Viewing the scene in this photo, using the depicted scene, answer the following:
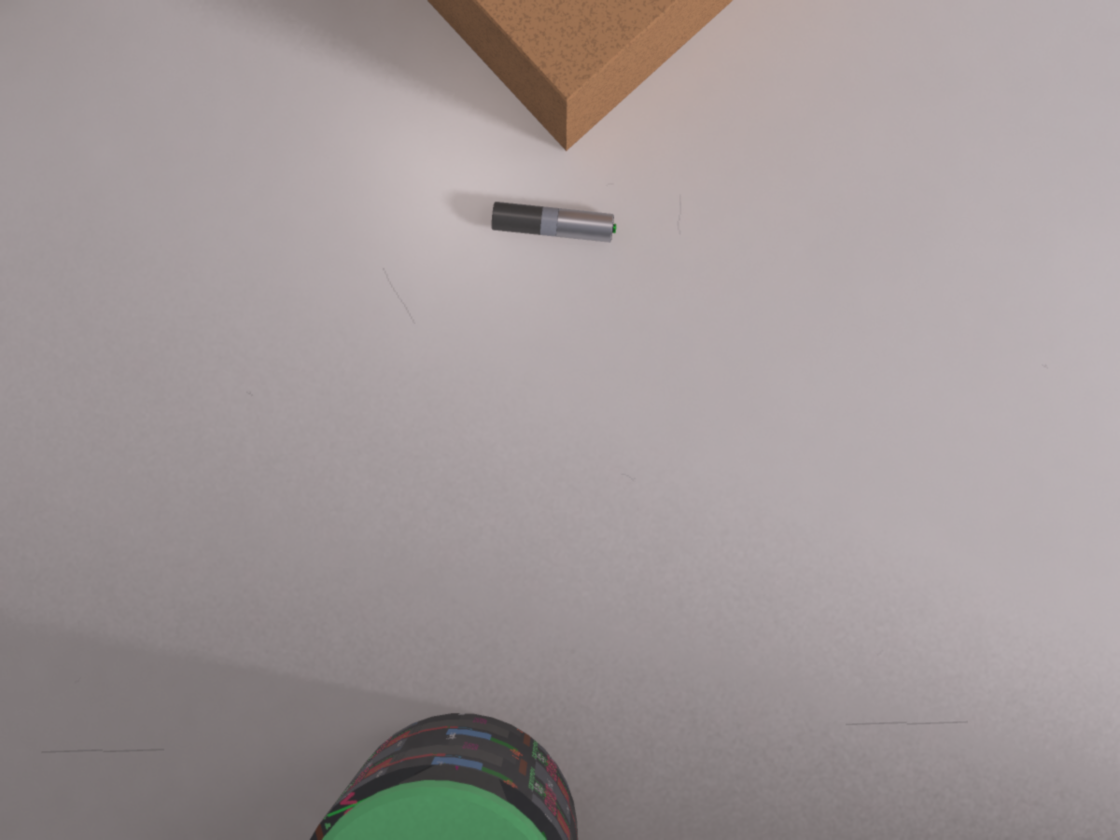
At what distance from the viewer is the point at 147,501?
0.61 meters

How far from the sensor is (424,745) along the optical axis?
524 millimetres

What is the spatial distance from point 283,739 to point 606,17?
11.00 inches

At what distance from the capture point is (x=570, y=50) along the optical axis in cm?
53.9

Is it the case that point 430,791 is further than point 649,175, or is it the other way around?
point 649,175

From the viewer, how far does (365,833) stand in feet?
1.51

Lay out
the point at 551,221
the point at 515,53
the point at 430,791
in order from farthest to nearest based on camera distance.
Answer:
the point at 551,221 > the point at 515,53 > the point at 430,791

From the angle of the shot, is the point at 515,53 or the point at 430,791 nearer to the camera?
the point at 430,791

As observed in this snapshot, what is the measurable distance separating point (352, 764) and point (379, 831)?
0.15 meters

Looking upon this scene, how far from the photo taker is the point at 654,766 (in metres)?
0.60

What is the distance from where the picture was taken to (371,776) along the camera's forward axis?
0.49 meters

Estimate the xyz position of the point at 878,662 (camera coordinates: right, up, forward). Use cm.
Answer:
(11.6, -8.8, 60.6)

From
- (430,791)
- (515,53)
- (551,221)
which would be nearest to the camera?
(430,791)

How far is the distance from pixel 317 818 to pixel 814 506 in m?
0.21

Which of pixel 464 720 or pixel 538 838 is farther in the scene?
pixel 464 720

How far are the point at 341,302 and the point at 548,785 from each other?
194mm

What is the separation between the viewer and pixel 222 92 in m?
0.62

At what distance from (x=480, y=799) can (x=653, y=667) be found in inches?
6.09

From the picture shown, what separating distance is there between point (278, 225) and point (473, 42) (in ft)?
0.32

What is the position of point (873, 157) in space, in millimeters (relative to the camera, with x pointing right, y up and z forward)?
(115, 97, 615)

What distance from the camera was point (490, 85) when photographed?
0.62 m

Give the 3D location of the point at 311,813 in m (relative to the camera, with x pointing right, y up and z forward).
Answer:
(-0.090, -0.142, 0.604)

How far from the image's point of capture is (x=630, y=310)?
0.61m
